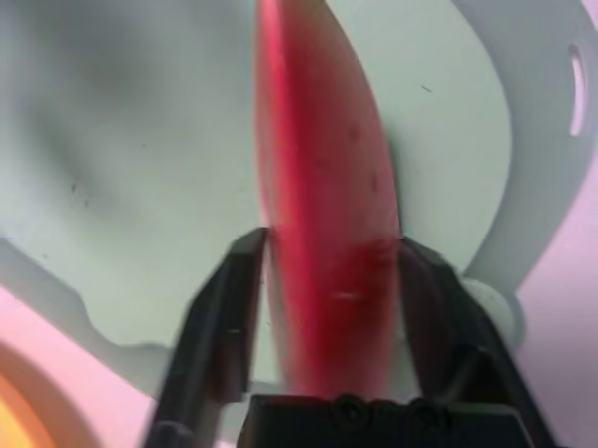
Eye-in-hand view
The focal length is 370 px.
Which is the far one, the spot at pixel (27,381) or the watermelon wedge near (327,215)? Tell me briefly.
The spot at pixel (27,381).
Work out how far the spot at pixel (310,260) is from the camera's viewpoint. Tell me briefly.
3.2 inches from the camera.
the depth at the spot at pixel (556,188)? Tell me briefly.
Roughly 4.8 inches from the viewpoint.
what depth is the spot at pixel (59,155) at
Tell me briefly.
Its depth is about 6.4 inches.
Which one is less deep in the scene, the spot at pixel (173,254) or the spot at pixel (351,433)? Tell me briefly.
the spot at pixel (351,433)
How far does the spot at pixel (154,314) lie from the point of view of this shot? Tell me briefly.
I'd say 6.3 inches.
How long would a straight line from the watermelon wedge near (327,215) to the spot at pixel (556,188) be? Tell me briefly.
Approximately 3.5 inches.
